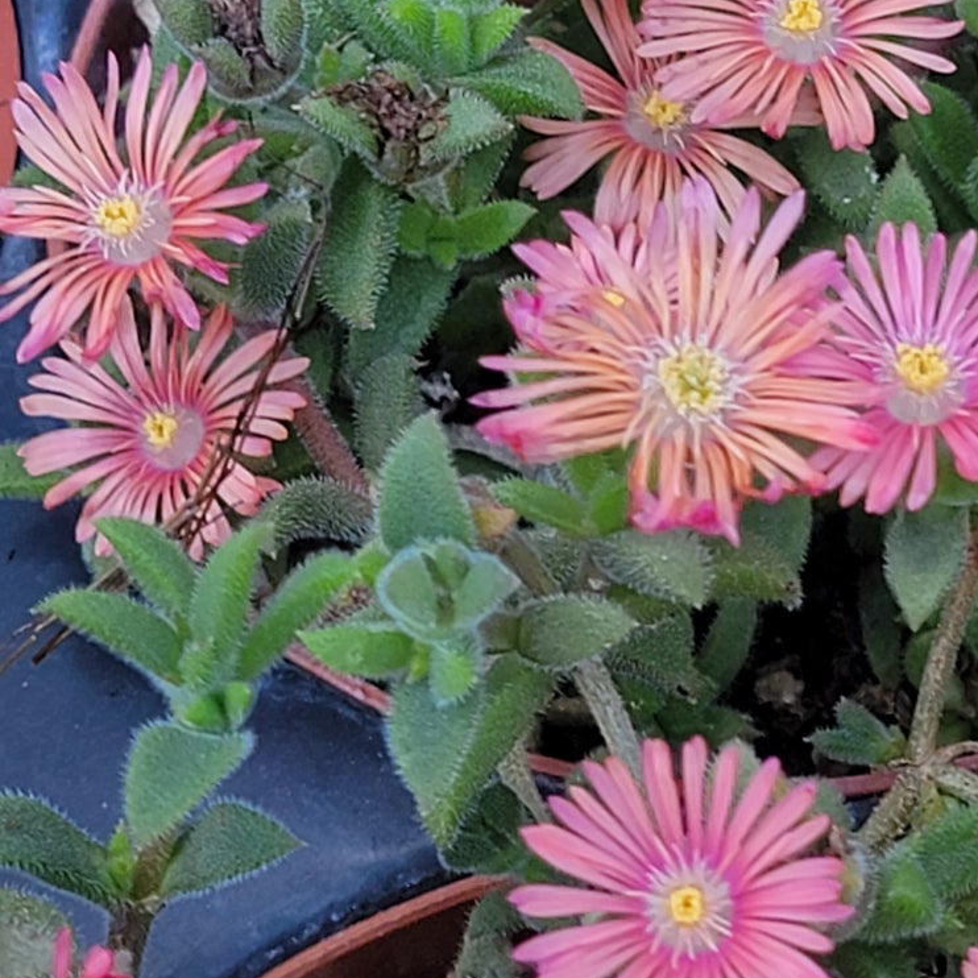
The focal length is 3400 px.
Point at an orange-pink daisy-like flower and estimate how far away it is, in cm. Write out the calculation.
Pixel: (676, 361)
Opposite edges: (514, 326), (844, 388)
Size in the image = √((844 − 514)² + (388 − 326)²) = 336 px
True size ≈ 3.3 cm
Depth = focal length × true size / size in the image = 3400 × 3.3 / 336 = 33.4 cm
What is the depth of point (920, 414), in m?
0.347
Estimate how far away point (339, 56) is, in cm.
38.8
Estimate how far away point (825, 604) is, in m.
0.433
